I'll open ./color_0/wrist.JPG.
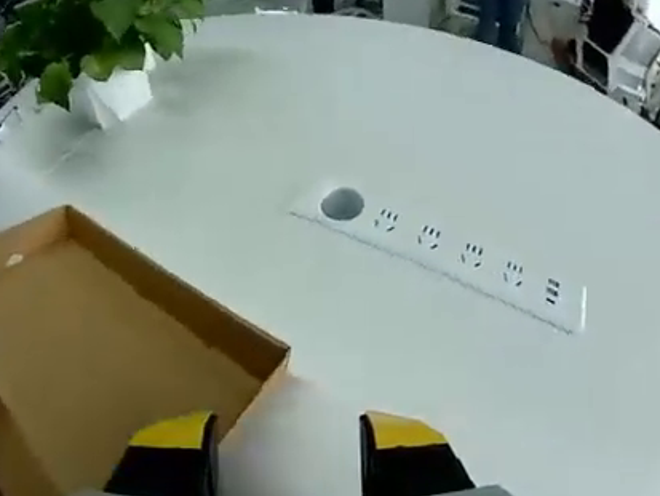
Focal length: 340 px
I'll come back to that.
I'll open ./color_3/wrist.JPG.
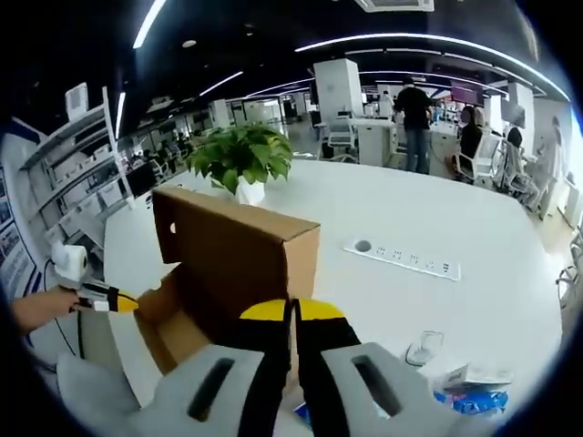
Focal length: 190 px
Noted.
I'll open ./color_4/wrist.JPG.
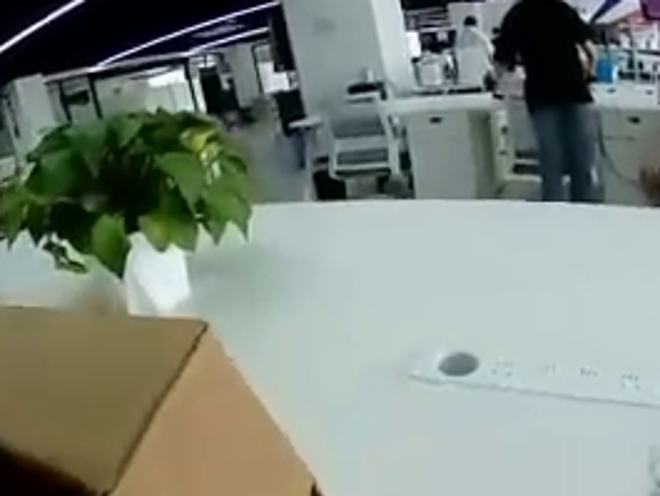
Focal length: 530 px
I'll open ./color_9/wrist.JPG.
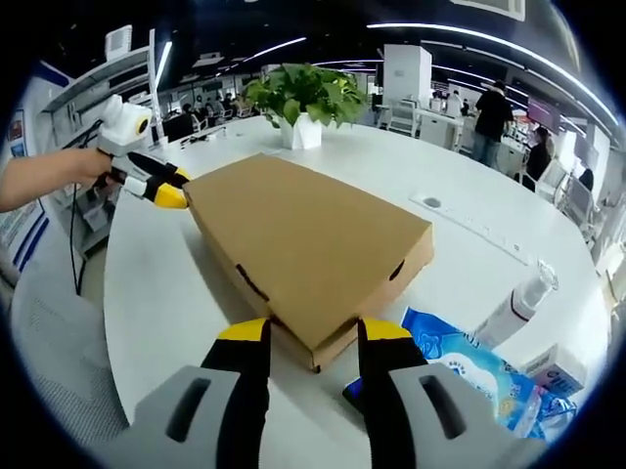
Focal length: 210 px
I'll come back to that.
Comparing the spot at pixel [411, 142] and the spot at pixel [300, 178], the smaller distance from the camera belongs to the spot at pixel [300, 178].
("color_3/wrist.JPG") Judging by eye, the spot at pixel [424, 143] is 1947 millimeters from the camera.
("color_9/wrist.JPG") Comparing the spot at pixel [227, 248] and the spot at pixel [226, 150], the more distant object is the spot at pixel [226, 150].
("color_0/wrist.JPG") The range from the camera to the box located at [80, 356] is 185 millimeters.
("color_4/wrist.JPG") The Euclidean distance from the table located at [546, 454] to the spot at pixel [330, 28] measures 5457 millimeters.
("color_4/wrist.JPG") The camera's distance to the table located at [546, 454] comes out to 351 millimeters.
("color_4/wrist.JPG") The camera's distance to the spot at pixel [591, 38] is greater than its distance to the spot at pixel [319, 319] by 1724 millimeters.
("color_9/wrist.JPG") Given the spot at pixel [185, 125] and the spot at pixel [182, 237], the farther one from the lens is the spot at pixel [185, 125].
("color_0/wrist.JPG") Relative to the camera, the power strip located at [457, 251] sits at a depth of 282 millimeters.
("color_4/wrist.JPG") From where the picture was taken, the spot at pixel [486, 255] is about 742 millimeters away.
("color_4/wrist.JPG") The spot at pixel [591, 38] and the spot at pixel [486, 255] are 2275 millimeters apart.
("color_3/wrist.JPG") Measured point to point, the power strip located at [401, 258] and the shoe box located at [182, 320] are 490 millimeters apart.
